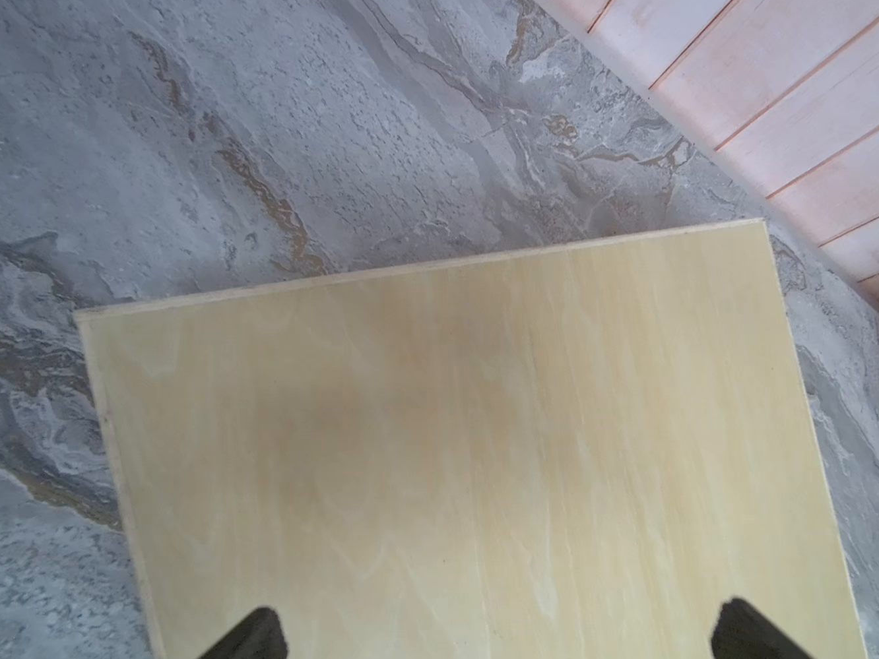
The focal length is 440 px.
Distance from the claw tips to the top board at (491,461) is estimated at 0.082 m.
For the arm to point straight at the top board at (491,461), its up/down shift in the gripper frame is 0.022 m down.
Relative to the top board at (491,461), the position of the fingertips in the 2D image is lower.
